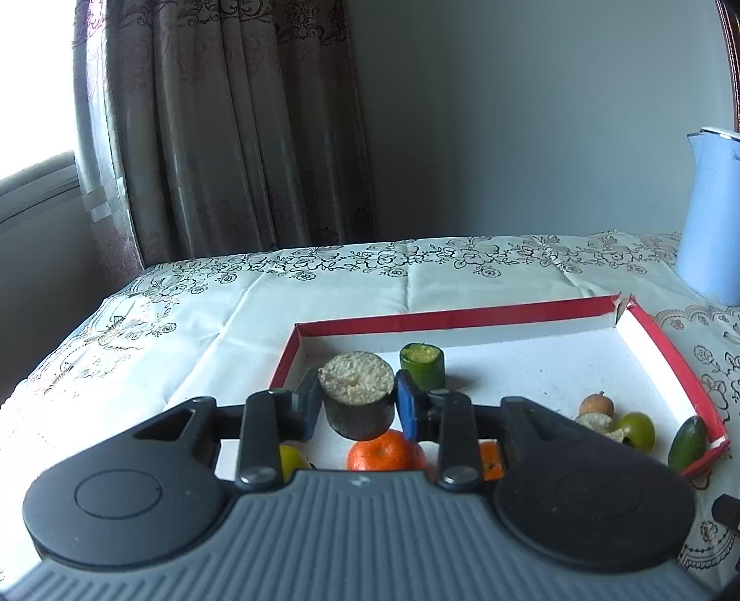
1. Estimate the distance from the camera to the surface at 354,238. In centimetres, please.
About 127.1cm.
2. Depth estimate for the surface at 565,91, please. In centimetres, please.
About 71.8cm.
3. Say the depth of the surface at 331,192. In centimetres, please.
About 110.1cm.
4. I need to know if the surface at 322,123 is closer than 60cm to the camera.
No.
